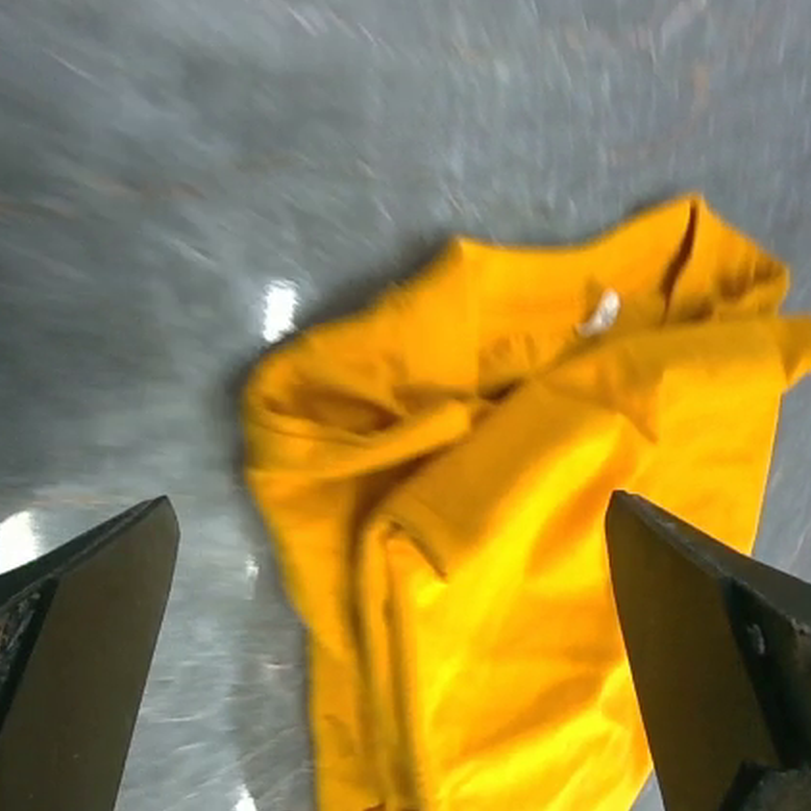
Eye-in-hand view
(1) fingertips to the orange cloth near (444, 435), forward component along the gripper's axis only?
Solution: 47 millimeters
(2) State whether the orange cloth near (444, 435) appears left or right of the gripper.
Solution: right
